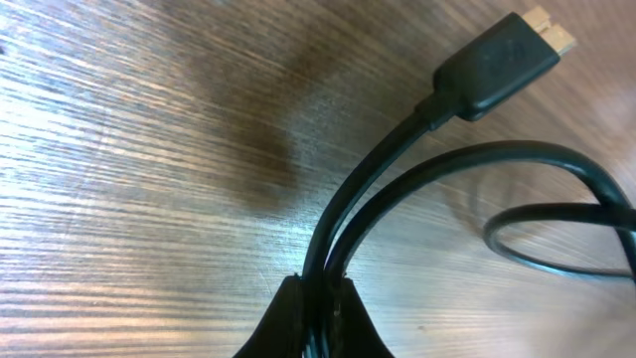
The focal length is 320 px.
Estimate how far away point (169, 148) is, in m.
0.08
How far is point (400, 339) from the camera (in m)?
0.21
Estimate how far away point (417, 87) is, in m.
0.10
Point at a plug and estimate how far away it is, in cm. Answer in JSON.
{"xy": [520, 48], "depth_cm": 7.7}
